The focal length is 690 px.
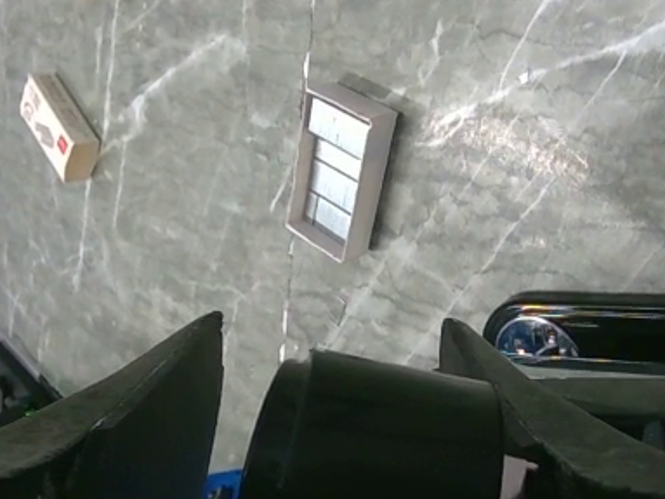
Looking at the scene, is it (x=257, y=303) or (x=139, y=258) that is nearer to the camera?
(x=257, y=303)

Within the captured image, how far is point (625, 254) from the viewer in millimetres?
177

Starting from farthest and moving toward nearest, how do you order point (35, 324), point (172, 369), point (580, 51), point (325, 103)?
point (35, 324) > point (325, 103) > point (580, 51) > point (172, 369)

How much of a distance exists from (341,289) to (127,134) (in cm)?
15.3

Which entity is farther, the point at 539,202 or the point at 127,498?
the point at 539,202

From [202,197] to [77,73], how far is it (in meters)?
0.115

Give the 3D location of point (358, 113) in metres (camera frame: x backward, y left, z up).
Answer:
(-0.212, -0.008, 0.042)

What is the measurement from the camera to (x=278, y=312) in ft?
0.968

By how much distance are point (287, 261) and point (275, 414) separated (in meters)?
0.194

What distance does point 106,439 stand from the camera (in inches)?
3.29

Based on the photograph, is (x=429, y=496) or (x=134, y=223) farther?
(x=134, y=223)

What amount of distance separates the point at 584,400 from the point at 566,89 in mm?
84

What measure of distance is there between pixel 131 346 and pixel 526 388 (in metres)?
0.349

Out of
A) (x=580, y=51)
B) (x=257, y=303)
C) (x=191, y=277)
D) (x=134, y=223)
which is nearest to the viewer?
(x=580, y=51)

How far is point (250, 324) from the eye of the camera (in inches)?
12.30

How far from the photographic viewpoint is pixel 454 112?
203 millimetres

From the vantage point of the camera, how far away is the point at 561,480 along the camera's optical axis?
0.064 meters

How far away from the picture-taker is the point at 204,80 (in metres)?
0.287

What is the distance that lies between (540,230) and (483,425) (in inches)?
4.63

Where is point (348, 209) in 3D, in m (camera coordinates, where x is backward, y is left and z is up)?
(-0.240, -0.006, 0.014)

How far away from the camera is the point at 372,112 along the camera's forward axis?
214 mm

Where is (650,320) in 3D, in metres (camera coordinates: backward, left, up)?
(-0.171, -0.081, -0.018)

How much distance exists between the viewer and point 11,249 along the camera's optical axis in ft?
1.703
